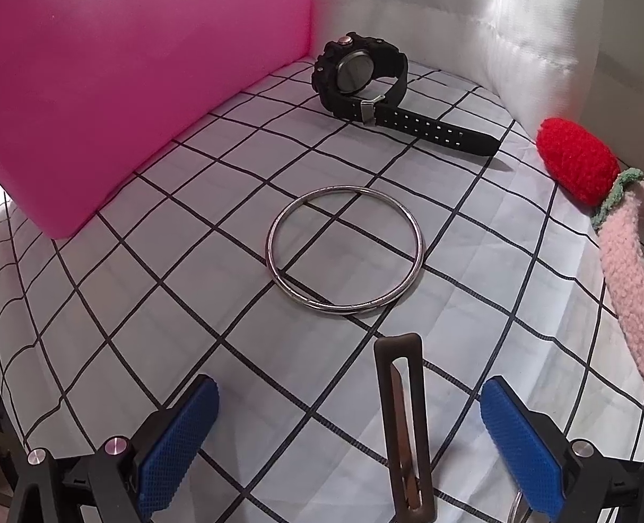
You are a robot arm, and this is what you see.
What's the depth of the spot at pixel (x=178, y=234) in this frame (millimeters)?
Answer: ~160 millimetres
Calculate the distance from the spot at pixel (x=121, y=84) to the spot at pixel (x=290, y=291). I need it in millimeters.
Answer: ~163 millimetres
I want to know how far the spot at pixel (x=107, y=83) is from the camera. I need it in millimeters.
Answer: ~138 millimetres
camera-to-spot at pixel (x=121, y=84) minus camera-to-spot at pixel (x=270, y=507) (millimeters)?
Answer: ~61 millimetres
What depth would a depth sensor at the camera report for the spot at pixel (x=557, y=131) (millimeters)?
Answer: ~153 millimetres
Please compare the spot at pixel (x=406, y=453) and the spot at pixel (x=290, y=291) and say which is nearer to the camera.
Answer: the spot at pixel (x=406, y=453)
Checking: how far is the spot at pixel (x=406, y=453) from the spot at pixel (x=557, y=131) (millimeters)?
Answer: ~200 millimetres
